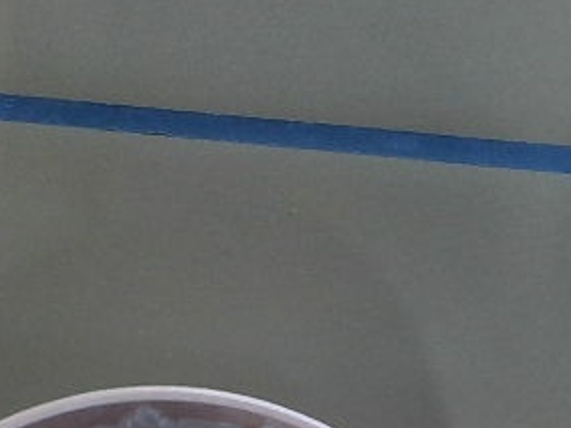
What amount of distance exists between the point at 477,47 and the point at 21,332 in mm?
198

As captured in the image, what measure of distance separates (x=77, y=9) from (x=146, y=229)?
0.284ft

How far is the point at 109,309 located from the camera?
34.1 cm

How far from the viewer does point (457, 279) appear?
348mm

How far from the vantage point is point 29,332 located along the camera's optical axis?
339 millimetres

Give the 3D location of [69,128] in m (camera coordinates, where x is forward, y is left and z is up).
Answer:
(0.341, 0.080, 0.032)

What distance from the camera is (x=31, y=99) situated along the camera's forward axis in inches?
13.39

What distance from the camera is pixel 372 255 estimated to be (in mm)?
346

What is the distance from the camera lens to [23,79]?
340mm

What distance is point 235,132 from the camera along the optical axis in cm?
34.4

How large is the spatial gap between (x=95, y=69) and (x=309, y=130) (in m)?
0.083

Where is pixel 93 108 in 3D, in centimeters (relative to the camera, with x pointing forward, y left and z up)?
(34.1, 7.1, 3.9)

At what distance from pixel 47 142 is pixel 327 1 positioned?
0.117m

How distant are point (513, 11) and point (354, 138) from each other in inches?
2.99

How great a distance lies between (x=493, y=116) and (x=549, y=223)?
4.4 centimetres

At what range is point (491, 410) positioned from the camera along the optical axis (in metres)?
0.348

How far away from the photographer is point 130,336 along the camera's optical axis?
1.118 ft

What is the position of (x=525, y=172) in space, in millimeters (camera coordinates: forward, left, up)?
(350, -87, 15)
